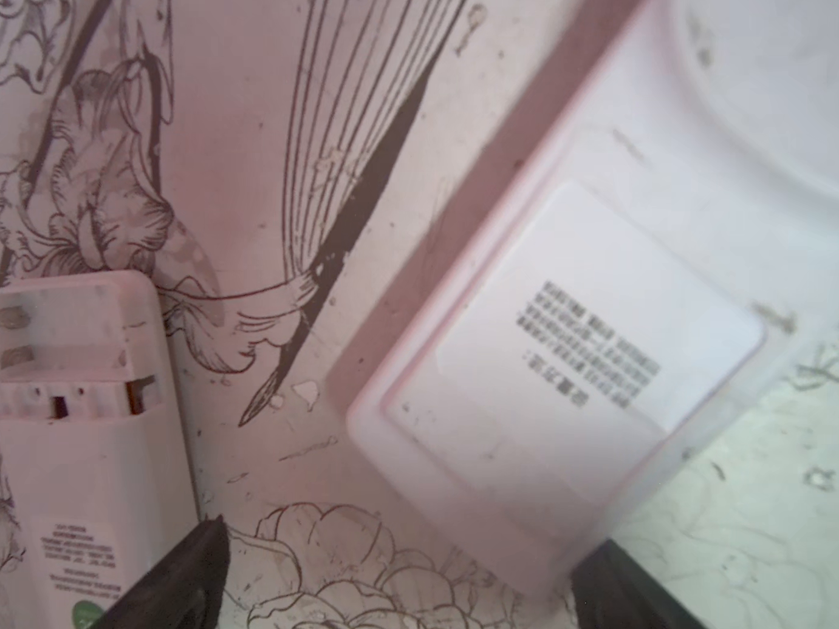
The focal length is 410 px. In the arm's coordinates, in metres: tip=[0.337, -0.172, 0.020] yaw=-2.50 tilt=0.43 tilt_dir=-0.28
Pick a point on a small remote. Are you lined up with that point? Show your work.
Small remote: pixel (89, 450)
Where the gripper would land: (405, 517)
Offset right in the image ≈ -0.081 m
Offset up in the image ≈ 0.017 m
Image right, in the arm's axes = (cos(yaw), sin(yaw)) = (cos(-2.50), sin(-2.50)) = (-0.801, -0.598)
Image up, in the arm's axes = (-sin(yaw), cos(yaw)) = (0.598, -0.801)
Move = offset right · image right + offset up · image up = -0.081 · (-0.801, -0.598) + 0.017 · (0.598, -0.801) = (0.075, 0.035) m
Goal = tip + move = (0.337, -0.172) + (0.075, 0.035) = (0.412, -0.137) m
Distance to move = √(0.075² + 0.035²) = 0.083 m
Lined up (within 0.02 m)? 0.083 ≥ 0.02, so no
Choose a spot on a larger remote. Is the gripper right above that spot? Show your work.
Larger remote: pixel (560, 368)
Where the gripper would land: (405, 517)
Offset right in the image ≈ 0.034 m
Offset up in the image ≈ 0.043 m
Image right, in the arm's axes = (cos(yaw), sin(yaw)) = (cos(-2.50), sin(-2.50)) = (-0.801, -0.598)
Image up, in the arm's axes = (-sin(yaw), cos(yaw)) = (0.598, -0.801)
Move = offset right · image right + offset up · image up = 0.034 · (-0.801, -0.598) + 0.043 · (0.598, -0.801) = (-0.002, -0.055) m
Goal = tip + move = (0.337, -0.172) + (-0.002, -0.055) = (0.335, -0.227) m
Distance to move = √((-0.002)² + (-0.055)²) = 0.055 m
Lined up (within 0.02 m)? 0.055 ≥ 0.02, so no
